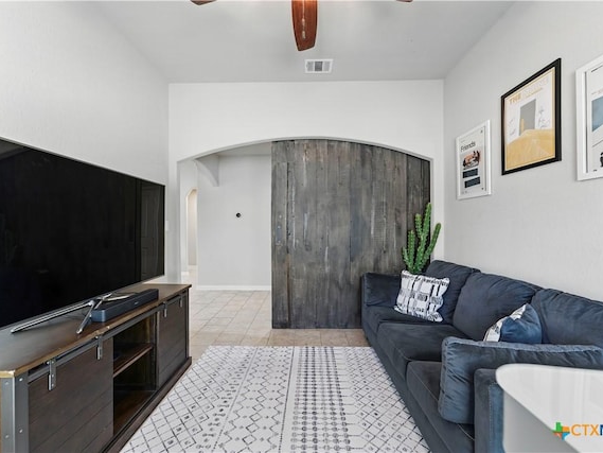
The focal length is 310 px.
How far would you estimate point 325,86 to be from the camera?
3.60m

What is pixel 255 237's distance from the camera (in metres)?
5.95

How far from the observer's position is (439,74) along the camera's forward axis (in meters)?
3.45

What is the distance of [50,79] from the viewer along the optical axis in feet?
6.38

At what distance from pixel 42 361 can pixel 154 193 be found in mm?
1507

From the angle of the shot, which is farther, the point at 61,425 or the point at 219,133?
the point at 219,133

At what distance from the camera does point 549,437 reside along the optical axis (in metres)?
0.80

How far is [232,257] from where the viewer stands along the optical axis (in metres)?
5.99

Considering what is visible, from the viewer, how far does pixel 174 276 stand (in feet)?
11.9

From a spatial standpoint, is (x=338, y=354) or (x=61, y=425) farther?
(x=338, y=354)

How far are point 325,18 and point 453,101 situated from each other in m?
1.73

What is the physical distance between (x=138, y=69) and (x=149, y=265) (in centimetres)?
194

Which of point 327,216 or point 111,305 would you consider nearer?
point 111,305

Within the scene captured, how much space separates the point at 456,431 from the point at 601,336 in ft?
2.49

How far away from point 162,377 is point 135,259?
886 millimetres

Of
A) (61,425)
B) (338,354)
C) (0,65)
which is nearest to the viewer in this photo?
(61,425)

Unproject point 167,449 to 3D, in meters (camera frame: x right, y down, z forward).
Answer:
(-0.74, 1.23, 1.71)

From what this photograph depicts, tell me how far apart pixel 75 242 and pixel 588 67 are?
2.88 meters

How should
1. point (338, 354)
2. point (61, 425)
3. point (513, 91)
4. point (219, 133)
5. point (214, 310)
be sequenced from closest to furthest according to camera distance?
point (61, 425)
point (513, 91)
point (338, 354)
point (219, 133)
point (214, 310)

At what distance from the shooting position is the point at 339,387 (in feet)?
7.65

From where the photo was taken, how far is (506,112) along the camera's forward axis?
235 cm

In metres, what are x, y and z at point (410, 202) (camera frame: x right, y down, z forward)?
(1.33, -0.30, 3.74)

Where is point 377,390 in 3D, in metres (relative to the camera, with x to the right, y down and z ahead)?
(0.57, 1.22, 2.28)
